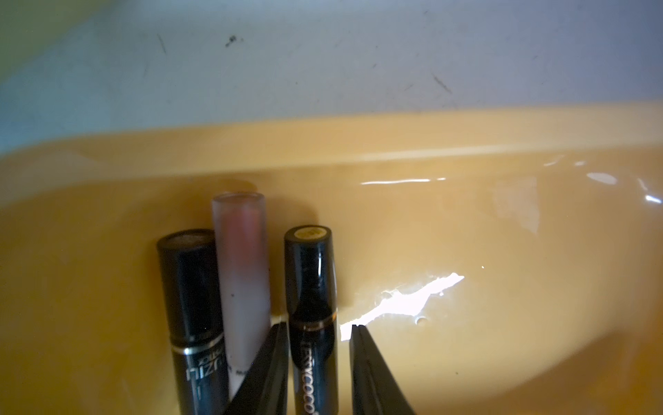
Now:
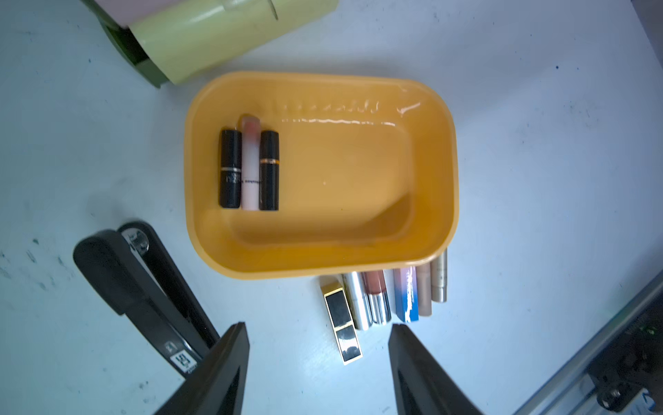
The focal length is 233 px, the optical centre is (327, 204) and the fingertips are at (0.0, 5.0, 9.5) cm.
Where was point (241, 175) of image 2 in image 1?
[225, 353]
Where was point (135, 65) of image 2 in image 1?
out of view
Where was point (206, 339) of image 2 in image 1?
out of view
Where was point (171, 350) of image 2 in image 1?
out of view
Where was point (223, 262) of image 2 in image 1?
out of view
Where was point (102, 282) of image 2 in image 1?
out of view
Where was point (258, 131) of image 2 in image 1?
[261, 232]
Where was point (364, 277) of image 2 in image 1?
out of view
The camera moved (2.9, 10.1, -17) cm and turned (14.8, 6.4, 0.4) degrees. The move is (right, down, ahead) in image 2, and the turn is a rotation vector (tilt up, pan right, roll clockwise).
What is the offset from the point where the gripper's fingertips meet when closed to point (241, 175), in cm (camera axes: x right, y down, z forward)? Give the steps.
Same point in image 1: (225, 353)
Lens distortion: small
With the camera's turn undone = (225, 353) rotated by (-14.8, -6.4, -0.4) degrees = (162, 475)
Parallax in y = 475 - 175 = 300 px
Pixels from centre = 475 - 204 = 271 px
Depth = (focal length * move down - pixels from centre * move ahead) / parallax = (233 * 10.1 - 271 * (-17)) / 300 = (2353.3 - (-4607)) / 300 = 6960.3 / 300 = 23.2 cm
Right of the camera ~ -8.5 cm
Down from the camera ~ -2.7 cm
Offset = (right, down, depth) - fingertips = (-8.5, -2.7, 23.2) - (0.0, 5.0, 9.5) = (-8.5, -7.7, 13.7) cm
Between the fingers? no
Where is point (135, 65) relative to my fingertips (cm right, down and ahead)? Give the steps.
Same point in image 1: out of view, so can't triangulate
Depth ~ 19.1 cm
Right of the camera ~ -15.7 cm
Down from the camera ~ -10.7 cm
Offset = (right, down, depth) - fingertips = (-15.7, -10.7, 19.1) - (0.0, 5.0, 9.5) = (-15.7, -15.7, 9.6) cm
Between the fingers? no
